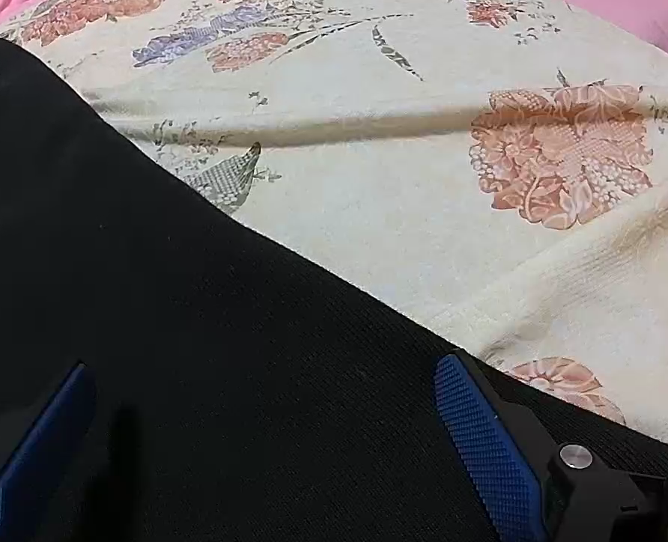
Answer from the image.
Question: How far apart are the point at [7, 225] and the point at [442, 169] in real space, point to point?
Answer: Roughly 7.3 in in a straight line.

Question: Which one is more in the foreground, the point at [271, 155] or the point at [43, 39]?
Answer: The point at [271, 155] is the nearer one.

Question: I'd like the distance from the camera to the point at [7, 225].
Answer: The point at [7, 225] sits about 6.3 in away.

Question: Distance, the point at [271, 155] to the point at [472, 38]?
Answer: Straight line: 5.8 in.

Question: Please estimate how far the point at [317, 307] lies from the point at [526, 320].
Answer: About 2.6 in.

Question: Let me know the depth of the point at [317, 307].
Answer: It's about 5.2 in away.

